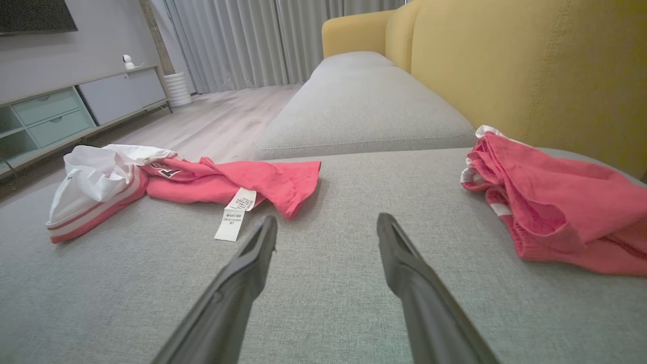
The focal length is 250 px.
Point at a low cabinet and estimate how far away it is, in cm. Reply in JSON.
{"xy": [116, 95], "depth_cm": 206.5}
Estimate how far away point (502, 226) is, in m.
0.228
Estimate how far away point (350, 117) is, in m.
0.625
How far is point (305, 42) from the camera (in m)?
3.222
